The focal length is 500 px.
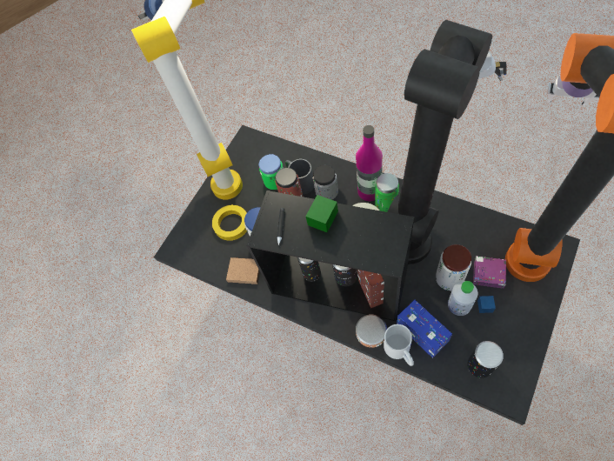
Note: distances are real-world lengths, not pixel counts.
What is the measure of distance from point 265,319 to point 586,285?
4.640 ft

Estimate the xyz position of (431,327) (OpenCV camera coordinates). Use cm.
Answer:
(32.4, 25.1, 128.4)

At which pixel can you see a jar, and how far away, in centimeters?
(453, 266), 127.9 centimeters

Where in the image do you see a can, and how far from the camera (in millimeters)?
(370, 330), 1340 millimeters

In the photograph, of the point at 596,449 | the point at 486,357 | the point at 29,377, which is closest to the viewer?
the point at 486,357

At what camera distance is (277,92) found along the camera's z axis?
9.447 feet

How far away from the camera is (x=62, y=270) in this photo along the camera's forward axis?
2.50 m

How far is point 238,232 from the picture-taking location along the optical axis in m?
1.55

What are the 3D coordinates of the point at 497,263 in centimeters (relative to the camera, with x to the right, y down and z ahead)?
(53.7, 9.4, 139.3)

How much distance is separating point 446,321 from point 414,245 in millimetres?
227

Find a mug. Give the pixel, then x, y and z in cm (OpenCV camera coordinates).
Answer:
(303,170), at (-1.2, -19.1, 161.8)

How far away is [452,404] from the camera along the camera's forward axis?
6.500 ft

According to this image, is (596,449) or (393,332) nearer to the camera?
(393,332)

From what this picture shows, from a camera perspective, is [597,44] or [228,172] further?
[228,172]

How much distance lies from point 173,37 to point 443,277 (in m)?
0.90

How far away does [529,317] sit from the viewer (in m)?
1.34

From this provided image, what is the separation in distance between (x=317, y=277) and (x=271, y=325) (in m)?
0.86

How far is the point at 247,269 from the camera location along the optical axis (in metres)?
1.49

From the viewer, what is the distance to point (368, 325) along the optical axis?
1.35m

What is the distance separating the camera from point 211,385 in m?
2.14

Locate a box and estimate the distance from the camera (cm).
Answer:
[424, 328], 128.5 cm
